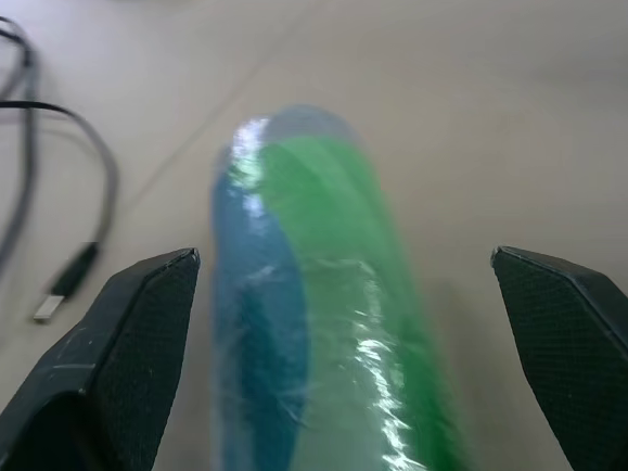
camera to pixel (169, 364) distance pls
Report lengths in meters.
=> Approx. 0.074 meters.
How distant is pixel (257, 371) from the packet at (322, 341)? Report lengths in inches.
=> Approx. 0.5 inches.
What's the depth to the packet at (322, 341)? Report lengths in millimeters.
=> Approx. 83 millimeters.
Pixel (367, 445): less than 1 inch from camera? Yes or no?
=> No.
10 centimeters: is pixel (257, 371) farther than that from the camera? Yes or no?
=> No.
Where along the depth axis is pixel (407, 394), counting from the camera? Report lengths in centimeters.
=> Approx. 7.4 centimeters.
